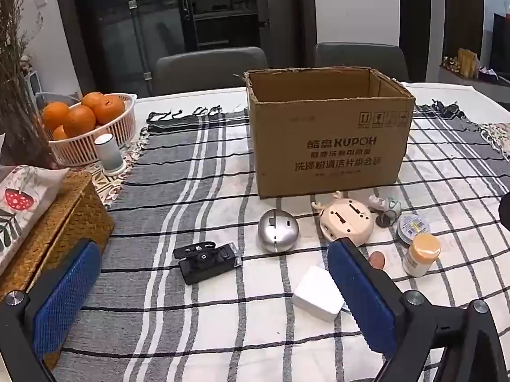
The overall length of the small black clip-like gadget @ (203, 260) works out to 0.069 meters.
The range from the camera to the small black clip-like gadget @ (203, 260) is 0.295 meters.
